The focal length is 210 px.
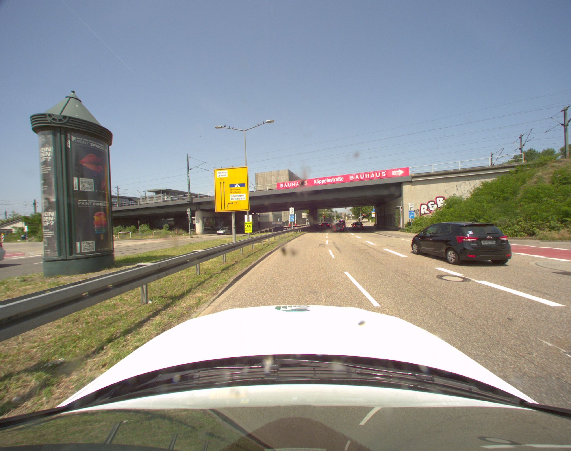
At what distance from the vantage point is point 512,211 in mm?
16109

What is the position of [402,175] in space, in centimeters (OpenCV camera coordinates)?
(1375, -587, 2608)

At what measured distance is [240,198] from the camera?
584 inches

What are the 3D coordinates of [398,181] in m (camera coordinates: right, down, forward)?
(13.39, -5.21, 26.18)

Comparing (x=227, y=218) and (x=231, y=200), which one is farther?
(x=227, y=218)

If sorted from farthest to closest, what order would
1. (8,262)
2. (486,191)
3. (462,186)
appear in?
1. (462,186)
2. (486,191)
3. (8,262)

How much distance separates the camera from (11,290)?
4718mm

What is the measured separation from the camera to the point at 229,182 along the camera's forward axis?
1490 cm

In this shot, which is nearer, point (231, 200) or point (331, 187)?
point (231, 200)

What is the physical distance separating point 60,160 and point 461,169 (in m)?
32.1

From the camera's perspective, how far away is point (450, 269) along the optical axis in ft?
23.7

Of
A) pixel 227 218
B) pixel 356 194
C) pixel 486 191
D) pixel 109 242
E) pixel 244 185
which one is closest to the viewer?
pixel 109 242

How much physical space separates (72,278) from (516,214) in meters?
25.0

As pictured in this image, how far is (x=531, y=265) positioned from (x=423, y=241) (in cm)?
337

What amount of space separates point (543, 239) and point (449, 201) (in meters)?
8.82

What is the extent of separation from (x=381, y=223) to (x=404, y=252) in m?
37.0

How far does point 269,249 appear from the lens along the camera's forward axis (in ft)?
39.7

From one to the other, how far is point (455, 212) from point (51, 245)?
25.7m

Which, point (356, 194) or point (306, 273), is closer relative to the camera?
point (306, 273)

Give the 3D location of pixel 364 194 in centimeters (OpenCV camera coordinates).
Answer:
(1048, -412, 2990)

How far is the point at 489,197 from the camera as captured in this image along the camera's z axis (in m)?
18.4

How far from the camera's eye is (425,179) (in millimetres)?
24983

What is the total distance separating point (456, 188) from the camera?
24.1 metres
